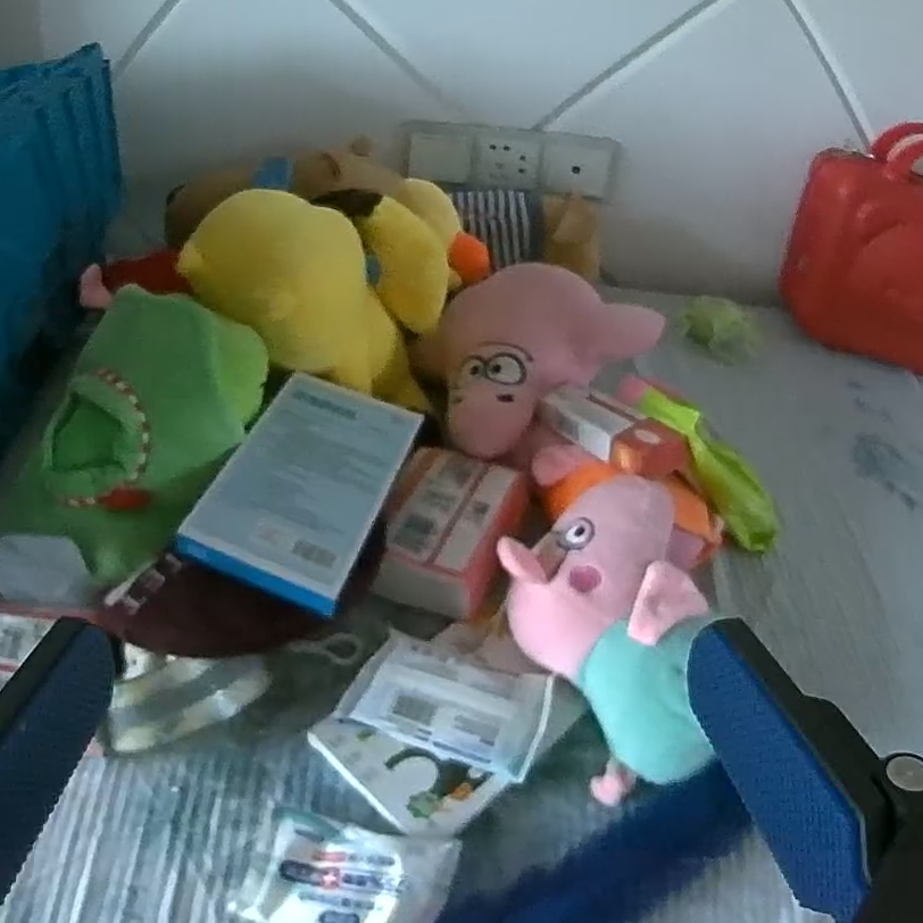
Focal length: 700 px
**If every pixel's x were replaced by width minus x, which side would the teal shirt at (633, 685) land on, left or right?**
left

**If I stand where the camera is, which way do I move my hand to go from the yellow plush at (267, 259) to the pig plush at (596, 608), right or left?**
right

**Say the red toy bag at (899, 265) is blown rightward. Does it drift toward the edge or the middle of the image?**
the edge

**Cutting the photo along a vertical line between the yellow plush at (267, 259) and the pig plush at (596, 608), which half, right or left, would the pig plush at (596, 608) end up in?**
right

